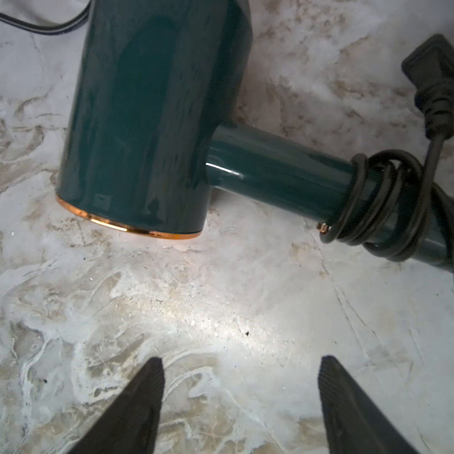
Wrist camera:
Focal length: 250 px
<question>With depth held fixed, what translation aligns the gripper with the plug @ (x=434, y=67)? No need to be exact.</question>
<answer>91 mm to the right, then 97 mm up</answer>
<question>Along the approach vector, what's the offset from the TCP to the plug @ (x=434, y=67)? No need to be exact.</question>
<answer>79 mm</answer>
